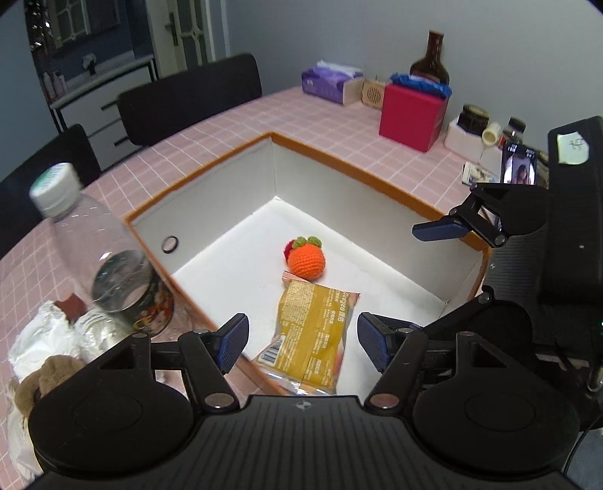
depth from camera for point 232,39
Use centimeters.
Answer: ~90.7 cm
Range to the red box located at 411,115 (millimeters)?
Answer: ~492 mm
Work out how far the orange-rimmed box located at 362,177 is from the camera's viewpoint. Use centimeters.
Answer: ~29.4 cm
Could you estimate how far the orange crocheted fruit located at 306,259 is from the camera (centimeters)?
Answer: ~31.5 cm
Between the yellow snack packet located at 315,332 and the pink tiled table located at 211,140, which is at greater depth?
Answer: The pink tiled table
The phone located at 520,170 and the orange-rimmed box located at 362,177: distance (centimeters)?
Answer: ~27.6 cm
